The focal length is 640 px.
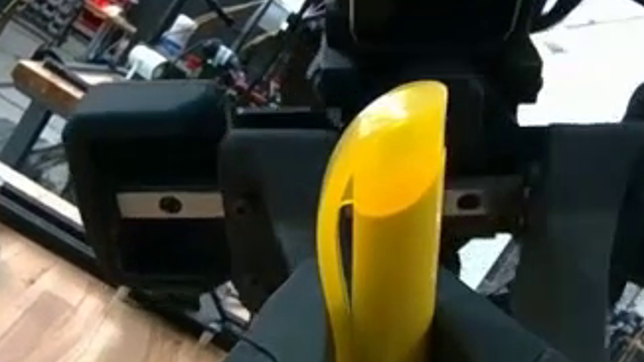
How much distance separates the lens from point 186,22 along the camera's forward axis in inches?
137.55

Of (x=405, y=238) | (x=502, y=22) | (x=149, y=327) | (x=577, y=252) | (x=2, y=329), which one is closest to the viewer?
(x=405, y=238)

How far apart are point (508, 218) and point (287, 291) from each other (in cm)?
9.7

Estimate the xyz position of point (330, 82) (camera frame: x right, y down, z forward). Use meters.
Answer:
(0.003, -0.027, 0.176)

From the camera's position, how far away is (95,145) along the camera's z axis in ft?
0.531

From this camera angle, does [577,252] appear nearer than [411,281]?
No

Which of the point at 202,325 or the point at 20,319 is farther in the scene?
the point at 202,325

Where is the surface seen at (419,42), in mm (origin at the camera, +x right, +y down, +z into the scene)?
(27, -37, 174)

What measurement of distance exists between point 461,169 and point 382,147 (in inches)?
3.64

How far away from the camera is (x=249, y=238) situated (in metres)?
0.161

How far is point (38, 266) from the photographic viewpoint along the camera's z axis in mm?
671

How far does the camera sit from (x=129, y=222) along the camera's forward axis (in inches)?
7.02

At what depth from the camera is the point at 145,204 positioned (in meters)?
0.174

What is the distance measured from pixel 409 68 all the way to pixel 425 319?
105mm

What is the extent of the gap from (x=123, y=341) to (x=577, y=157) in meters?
0.574

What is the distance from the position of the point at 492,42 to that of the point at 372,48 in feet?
0.107

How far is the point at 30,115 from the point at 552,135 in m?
1.888

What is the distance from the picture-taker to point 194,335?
74.5 centimetres

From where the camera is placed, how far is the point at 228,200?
0.159 metres

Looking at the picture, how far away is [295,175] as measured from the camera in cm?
15.1

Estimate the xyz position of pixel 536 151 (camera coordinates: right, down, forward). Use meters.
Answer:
(0.055, -0.008, 0.163)

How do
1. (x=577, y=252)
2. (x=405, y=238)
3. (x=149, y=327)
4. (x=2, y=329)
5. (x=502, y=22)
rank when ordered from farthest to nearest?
(x=149, y=327)
(x=2, y=329)
(x=502, y=22)
(x=577, y=252)
(x=405, y=238)

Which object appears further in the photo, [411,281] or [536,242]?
[536,242]
